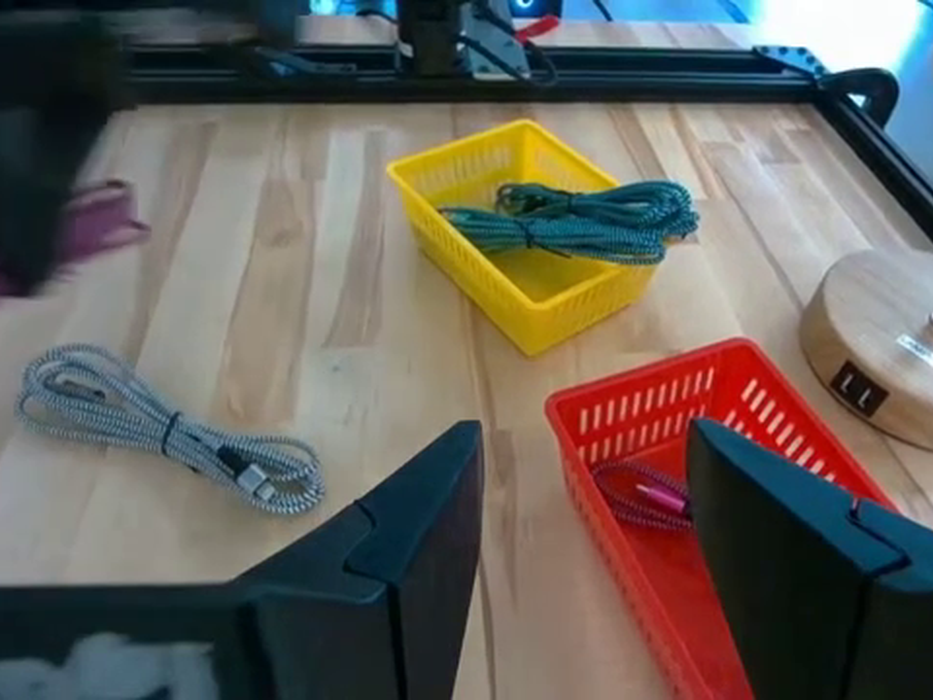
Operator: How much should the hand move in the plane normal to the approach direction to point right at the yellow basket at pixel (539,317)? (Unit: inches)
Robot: 0.4 left, 1.8 down
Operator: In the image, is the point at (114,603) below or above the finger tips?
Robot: below
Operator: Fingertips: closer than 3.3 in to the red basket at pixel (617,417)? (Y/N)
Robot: N
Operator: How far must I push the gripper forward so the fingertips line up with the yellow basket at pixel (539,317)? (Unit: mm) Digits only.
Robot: 221
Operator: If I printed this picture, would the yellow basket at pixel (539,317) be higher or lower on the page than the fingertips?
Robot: higher
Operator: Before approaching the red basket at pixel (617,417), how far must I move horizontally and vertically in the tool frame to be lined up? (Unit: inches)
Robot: 1.0 right, 3.1 down
